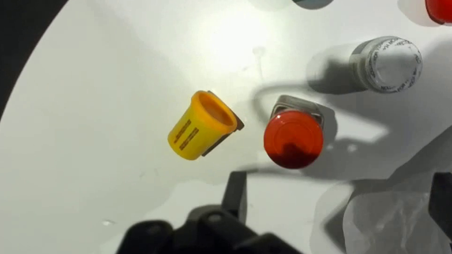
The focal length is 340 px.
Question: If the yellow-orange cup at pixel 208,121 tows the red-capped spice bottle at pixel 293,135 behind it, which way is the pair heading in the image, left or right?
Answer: left

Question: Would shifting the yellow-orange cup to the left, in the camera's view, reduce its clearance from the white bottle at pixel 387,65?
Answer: no

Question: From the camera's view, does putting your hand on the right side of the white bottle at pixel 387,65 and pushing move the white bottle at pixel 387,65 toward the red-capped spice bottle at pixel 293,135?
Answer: yes

